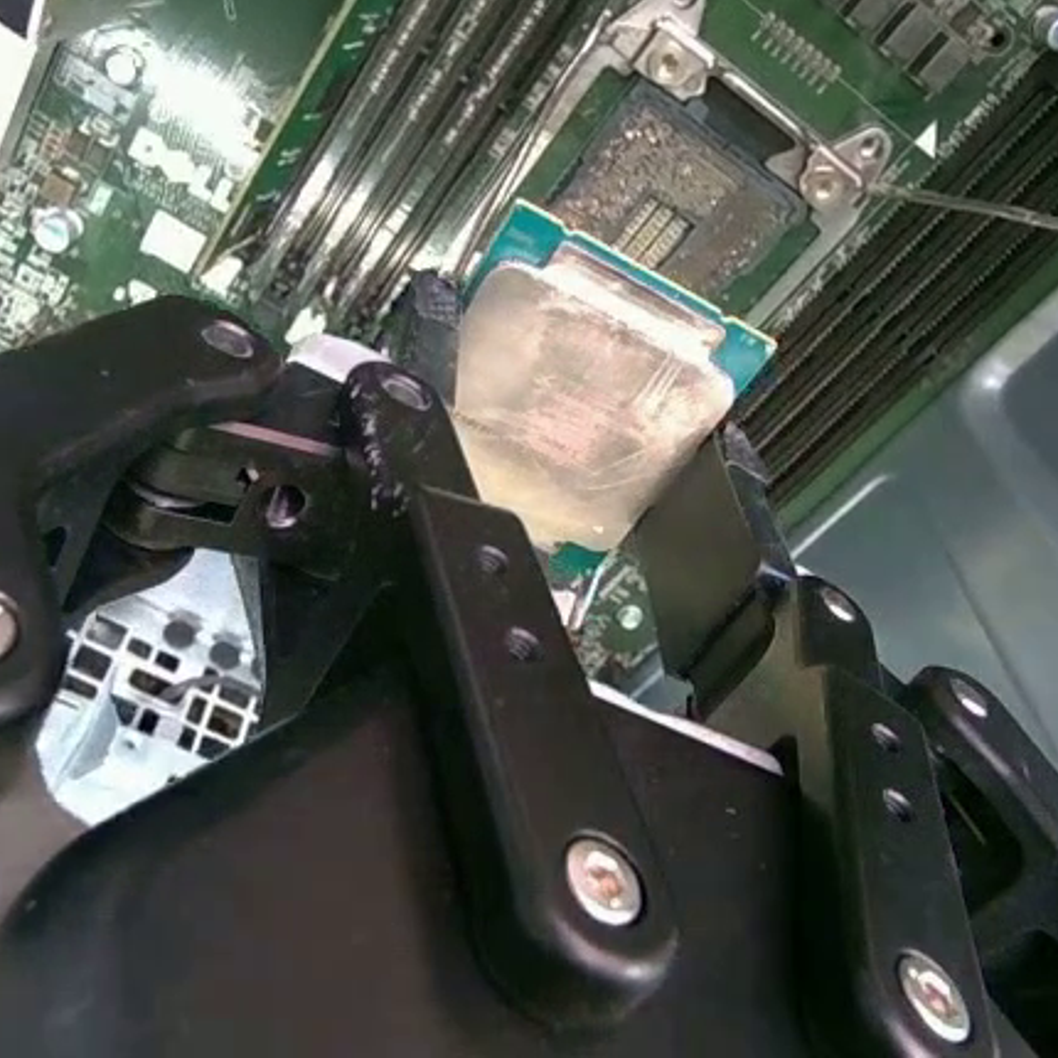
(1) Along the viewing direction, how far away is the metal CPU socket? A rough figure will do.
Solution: 9 inches
